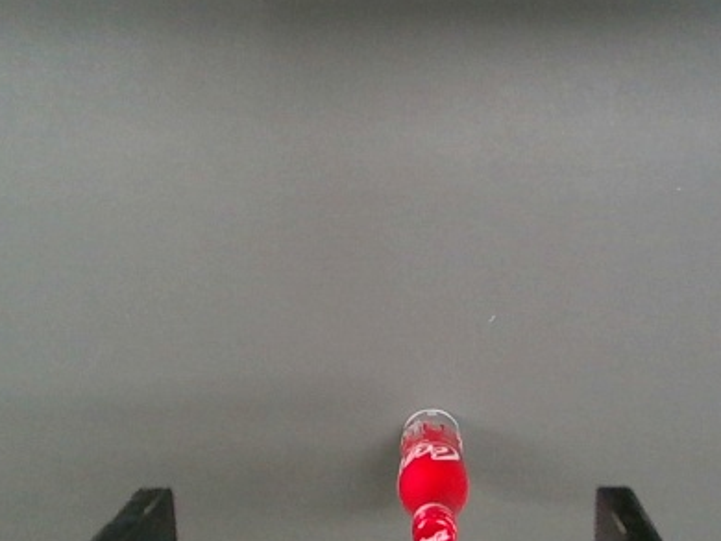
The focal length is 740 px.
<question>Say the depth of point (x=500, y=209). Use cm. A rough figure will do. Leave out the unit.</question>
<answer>61</answer>
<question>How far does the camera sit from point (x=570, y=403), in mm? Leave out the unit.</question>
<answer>629</answer>
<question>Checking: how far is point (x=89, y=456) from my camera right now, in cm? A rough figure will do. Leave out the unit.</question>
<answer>67</answer>
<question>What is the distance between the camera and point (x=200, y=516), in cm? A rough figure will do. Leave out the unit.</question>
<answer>68</answer>
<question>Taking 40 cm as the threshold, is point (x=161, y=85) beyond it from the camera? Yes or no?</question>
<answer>Yes.</answer>
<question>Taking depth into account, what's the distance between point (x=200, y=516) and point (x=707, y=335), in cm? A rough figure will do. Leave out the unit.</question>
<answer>47</answer>
